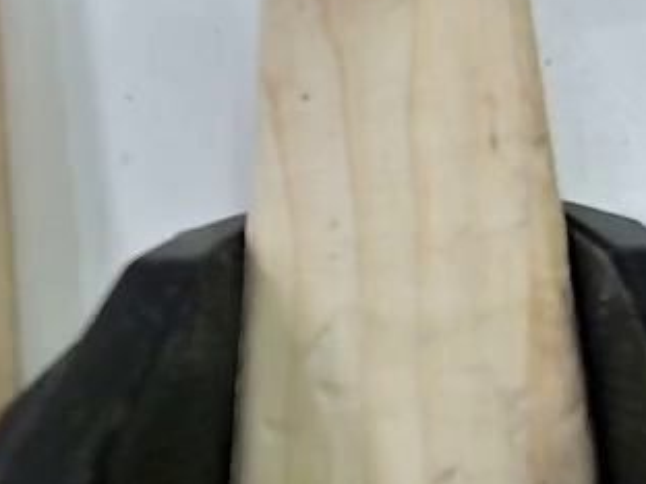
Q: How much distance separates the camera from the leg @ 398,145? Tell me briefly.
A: 8.3cm or so.
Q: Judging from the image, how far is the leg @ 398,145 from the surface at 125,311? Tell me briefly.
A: Roughly 4.0cm.
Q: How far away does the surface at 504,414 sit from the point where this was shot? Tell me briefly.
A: Its depth is about 7.1cm.
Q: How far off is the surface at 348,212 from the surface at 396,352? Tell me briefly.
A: It's about 1.9cm.
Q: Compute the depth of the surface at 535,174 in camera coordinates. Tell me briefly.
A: 7.9cm.
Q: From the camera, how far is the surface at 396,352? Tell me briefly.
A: The camera is 7.6cm from the surface at 396,352.
